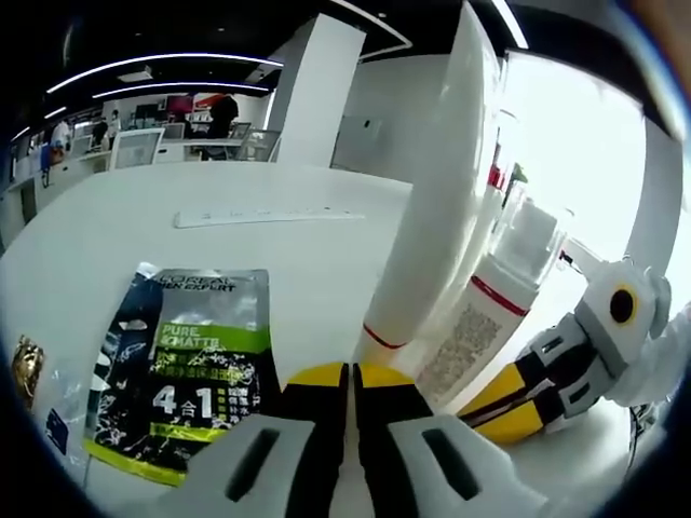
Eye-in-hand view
**Which is closer to where the photo was taken from, the spot at pixel column 233, row 409 or the spot at pixel column 256, row 113? Reply in plain English.**
In the comparison between the spot at pixel column 233, row 409 and the spot at pixel column 256, row 113, the closer to the camera is the spot at pixel column 233, row 409.

**The spot at pixel column 334, row 117 and the spot at pixel column 296, row 303: which one is nearer to the camera? Reply in plain English.**
Measured from the camera, the closer of the spot at pixel column 334, row 117 and the spot at pixel column 296, row 303 is the spot at pixel column 296, row 303.

**Is the spot at pixel column 338, row 113 further back in the scene than the spot at pixel column 337, row 304? Yes or no?**
Yes

**Estimate how far the spot at pixel column 337, row 304 lies from the spot at pixel column 233, row 409 in the physical scene. Reply in plain English.**
The estimated distance from the spot at pixel column 337, row 304 to the spot at pixel column 233, row 409 is 4.3 in.

**How far from the camera would you say the spot at pixel column 458, row 405 is? Reply in plain English.**
Looking through the camera, the spot at pixel column 458, row 405 is about 4.2 in away.

**Find the real distance, not the image one, between the spot at pixel column 458, row 405 and the spot at pixel column 256, row 113. Reply in plain English.**
The segment joining the spot at pixel column 458, row 405 and the spot at pixel column 256, row 113 has a length of 236.4 in.

**What's the distance between the spot at pixel column 296, row 303 and the spot at pixel column 338, row 113? Reply in plain English.**
The 3D distance between the spot at pixel column 296, row 303 and the spot at pixel column 338, row 113 comes to 114.7 in.

